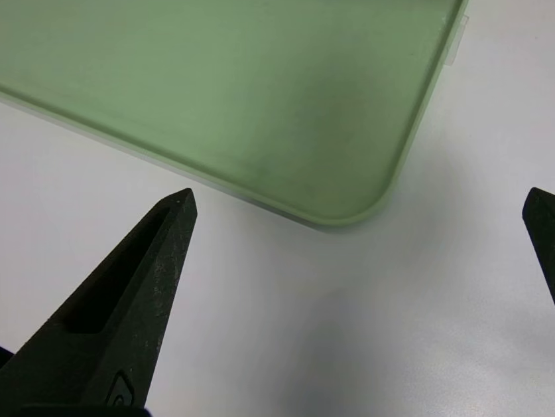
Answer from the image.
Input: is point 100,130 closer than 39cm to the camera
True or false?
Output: True
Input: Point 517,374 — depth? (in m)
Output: In this image, the depth of point 517,374 is roughly 0.202m.
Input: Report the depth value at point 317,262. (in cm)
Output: From the viewpoint of this photo, point 317,262 is 23.7cm away.
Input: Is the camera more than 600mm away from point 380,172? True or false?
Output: False
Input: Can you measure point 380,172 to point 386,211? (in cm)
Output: The distance of point 380,172 from point 386,211 is about 2.1cm.
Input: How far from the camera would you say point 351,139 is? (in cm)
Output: Along the camera's viewing axis, point 351,139 is 24.1cm out.
